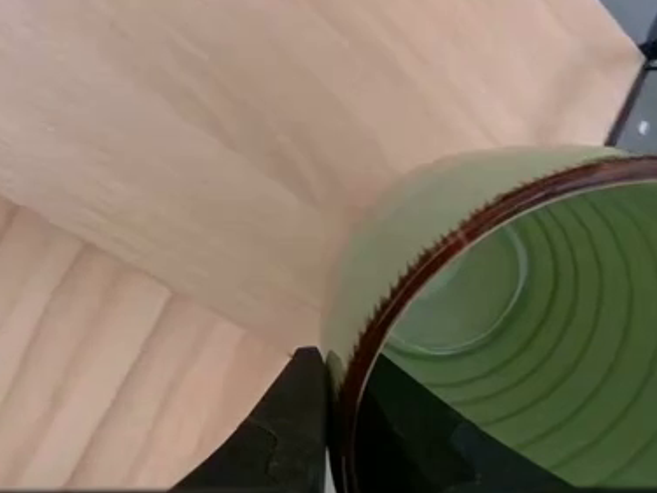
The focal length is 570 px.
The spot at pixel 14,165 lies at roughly 157mm from the camera.
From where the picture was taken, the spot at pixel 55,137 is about 162mm away.
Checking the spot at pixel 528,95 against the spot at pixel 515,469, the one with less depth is the spot at pixel 515,469.
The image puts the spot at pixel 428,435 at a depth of 70mm.
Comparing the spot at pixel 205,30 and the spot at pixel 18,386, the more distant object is the spot at pixel 18,386.
